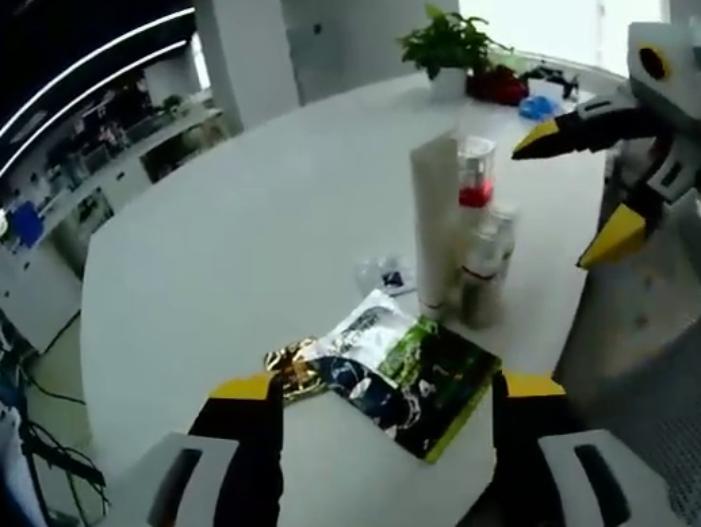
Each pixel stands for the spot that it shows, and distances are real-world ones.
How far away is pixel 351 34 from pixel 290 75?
0.733 m

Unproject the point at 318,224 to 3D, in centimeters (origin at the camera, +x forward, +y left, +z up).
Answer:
(44.2, 5.0, 6.1)

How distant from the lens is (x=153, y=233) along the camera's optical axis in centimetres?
55.8

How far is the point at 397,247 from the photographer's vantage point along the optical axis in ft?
1.214

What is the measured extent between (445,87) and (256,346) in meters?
0.988

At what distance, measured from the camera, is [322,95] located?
9.472 feet

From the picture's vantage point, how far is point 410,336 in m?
0.271

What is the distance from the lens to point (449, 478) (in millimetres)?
171

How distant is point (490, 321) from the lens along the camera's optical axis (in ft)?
0.868

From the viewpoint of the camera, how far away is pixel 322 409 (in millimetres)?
239

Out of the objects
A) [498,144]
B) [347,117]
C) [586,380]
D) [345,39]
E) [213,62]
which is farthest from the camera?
[345,39]

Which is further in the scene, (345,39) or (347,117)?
(345,39)

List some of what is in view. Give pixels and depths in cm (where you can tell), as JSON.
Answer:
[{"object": "white mesh chair", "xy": [689, 435]}, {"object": "small clear packet", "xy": [391, 278]}, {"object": "tall white tube", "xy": [435, 222], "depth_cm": 19.0}, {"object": "round white table", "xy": [217, 258], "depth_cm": 43.4}, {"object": "red collar", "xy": [474, 197], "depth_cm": 21.1}, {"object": "potted plant", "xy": [449, 41], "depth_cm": 73.3}]

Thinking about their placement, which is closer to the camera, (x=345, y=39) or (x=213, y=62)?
(x=213, y=62)

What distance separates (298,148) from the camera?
0.718 metres

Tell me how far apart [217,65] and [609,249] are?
2921 mm

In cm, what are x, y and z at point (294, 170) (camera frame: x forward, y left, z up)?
(61.4, 12.9, 20.8)

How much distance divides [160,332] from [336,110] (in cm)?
93.5
